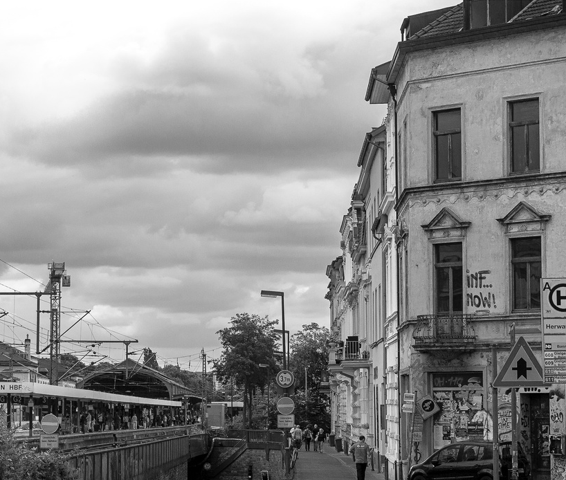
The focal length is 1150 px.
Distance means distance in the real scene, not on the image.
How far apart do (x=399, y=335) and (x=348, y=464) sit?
65.3 ft

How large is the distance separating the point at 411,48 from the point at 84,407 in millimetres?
32197

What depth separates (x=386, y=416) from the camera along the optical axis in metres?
44.2

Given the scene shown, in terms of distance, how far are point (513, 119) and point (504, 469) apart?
10214 mm

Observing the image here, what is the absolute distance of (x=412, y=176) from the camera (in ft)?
116

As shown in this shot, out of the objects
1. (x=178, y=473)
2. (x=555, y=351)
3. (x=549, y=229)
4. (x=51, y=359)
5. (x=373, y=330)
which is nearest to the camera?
(x=555, y=351)

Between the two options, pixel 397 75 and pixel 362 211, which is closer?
pixel 397 75

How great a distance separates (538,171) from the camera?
111 feet

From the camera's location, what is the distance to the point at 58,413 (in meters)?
51.5

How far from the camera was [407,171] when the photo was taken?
3566cm

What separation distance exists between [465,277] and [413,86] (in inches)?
236

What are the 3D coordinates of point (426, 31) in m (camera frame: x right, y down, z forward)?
(4.44, -6.46, 36.40)

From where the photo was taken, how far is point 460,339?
111 feet

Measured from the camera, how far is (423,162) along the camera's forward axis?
3517 cm

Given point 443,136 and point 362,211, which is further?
point 362,211

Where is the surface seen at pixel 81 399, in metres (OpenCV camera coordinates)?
(-10.13, 8.01, 57.27)

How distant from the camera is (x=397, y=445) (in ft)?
127

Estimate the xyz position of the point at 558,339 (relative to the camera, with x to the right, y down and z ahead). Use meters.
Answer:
(4.03, 1.46, 17.03)

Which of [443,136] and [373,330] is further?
[373,330]

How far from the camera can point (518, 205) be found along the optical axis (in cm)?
3367

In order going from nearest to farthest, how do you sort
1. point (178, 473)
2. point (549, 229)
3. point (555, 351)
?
point (555, 351), point (549, 229), point (178, 473)

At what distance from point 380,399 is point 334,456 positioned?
66.8ft

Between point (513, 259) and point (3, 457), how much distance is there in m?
15.6
